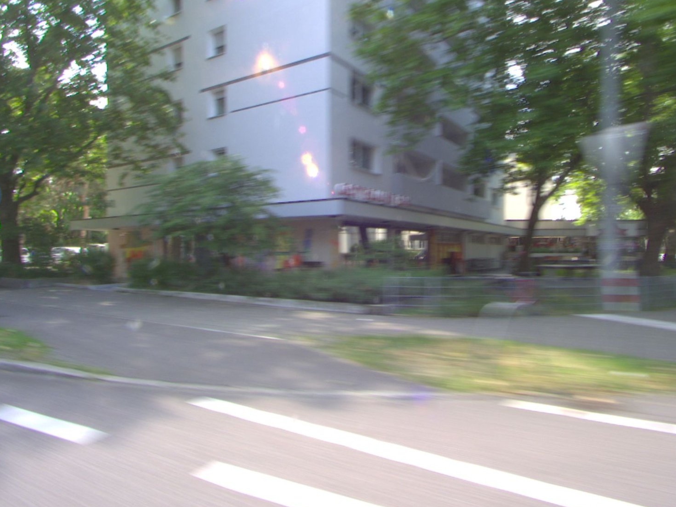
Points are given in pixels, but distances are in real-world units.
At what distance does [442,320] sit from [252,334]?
13.2ft

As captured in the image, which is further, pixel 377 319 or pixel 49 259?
pixel 49 259

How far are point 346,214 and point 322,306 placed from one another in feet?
18.8

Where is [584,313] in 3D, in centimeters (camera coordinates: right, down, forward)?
(586, 138, 1048)

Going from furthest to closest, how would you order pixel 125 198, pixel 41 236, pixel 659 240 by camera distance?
pixel 125 198 > pixel 41 236 > pixel 659 240

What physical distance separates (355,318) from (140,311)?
545 centimetres

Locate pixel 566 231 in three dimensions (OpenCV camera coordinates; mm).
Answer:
(19548, -1843, 37733)

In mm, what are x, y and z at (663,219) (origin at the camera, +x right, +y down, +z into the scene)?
(11507, -1165, 15433)

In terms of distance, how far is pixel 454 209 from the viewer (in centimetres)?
2850

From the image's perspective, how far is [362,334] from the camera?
26.1 feet

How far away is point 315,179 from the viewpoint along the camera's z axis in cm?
1881

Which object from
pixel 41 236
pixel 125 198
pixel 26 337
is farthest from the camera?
pixel 125 198

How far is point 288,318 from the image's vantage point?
388 inches

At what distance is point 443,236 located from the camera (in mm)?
28878

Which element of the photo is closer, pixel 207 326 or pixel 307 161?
pixel 207 326

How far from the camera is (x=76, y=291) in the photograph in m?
16.2

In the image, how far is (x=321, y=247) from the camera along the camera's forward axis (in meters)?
18.6

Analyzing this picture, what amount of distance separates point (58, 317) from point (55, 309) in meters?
1.50

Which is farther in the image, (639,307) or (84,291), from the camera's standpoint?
(84,291)

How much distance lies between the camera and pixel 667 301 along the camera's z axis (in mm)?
12642

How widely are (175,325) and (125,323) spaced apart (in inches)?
47.4

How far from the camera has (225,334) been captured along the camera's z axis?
8258 millimetres

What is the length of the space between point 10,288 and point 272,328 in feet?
47.7
